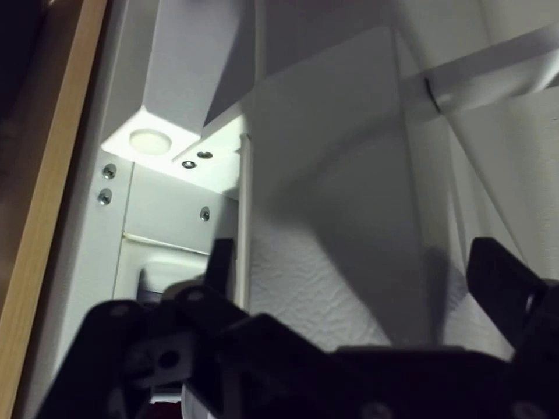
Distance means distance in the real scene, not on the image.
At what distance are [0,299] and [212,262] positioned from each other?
0.653 feet

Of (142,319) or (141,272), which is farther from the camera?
(141,272)

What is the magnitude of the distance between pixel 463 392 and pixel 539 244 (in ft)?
2.790

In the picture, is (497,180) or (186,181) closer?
(186,181)

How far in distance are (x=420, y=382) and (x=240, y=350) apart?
3.7 cm

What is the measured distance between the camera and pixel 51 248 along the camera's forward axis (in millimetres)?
292

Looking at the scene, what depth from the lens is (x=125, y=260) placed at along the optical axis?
0.979 ft

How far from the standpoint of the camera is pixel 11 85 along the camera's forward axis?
0.458 metres

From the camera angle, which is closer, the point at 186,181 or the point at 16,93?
the point at 186,181

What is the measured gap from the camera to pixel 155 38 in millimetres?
274

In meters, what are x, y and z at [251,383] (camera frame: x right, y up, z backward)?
(-0.007, -0.041, -0.101)

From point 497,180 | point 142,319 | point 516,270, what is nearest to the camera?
point 142,319

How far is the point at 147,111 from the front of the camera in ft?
0.836

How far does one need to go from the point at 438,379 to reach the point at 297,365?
0.099ft

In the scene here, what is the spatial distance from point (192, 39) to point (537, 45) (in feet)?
0.696

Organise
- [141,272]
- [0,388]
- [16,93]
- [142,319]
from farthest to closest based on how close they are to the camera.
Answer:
[16,93]
[141,272]
[0,388]
[142,319]

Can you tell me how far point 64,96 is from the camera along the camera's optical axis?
1.040 ft

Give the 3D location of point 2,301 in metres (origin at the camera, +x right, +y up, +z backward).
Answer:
(-0.168, -0.056, -0.257)

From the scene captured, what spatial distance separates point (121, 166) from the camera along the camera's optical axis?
315 mm

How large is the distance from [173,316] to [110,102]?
9.29 inches

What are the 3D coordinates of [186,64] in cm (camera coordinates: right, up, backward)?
(-6.3, 9.7, -28.5)

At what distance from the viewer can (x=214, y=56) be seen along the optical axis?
1.001 ft

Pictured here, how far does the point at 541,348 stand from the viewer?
8.9 cm
